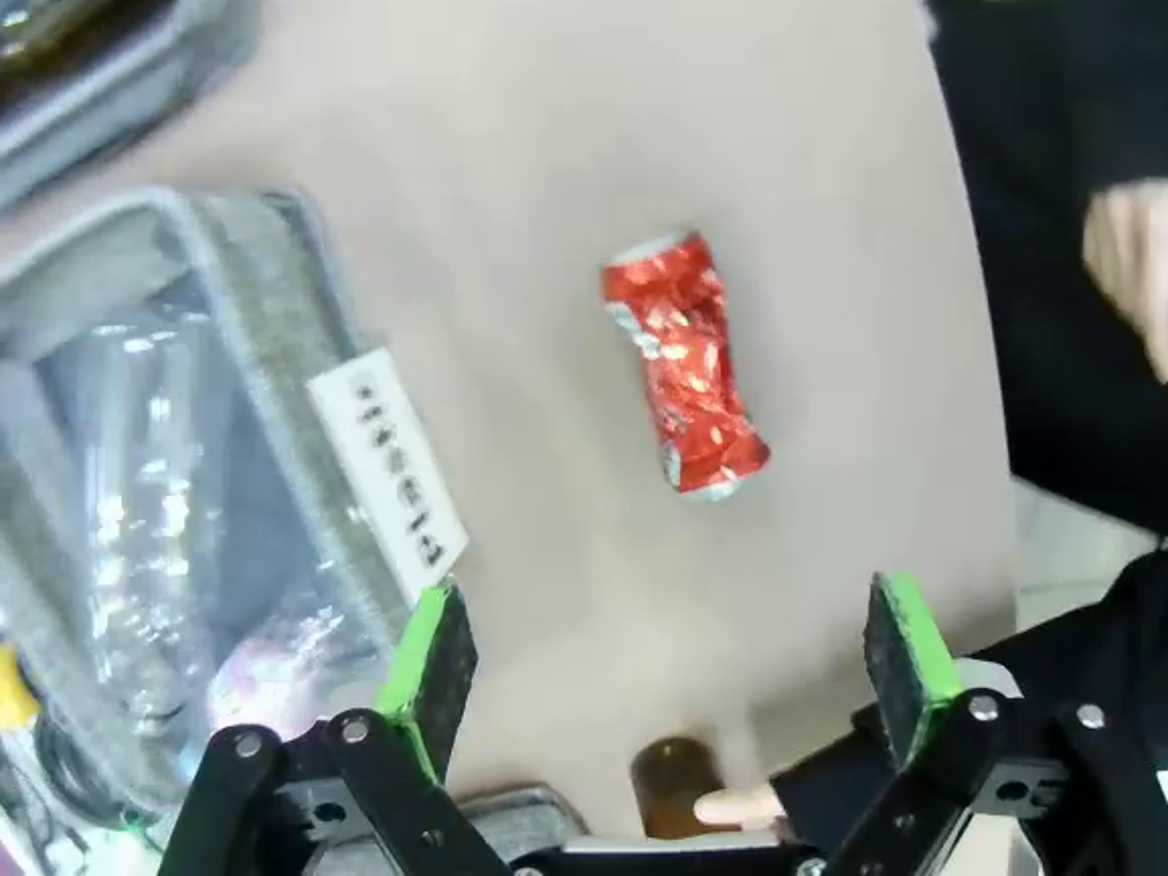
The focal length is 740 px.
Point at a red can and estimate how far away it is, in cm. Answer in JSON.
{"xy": [687, 363], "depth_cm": 33.9}
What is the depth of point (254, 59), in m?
0.310
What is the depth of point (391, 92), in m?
0.327
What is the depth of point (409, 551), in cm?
31.5
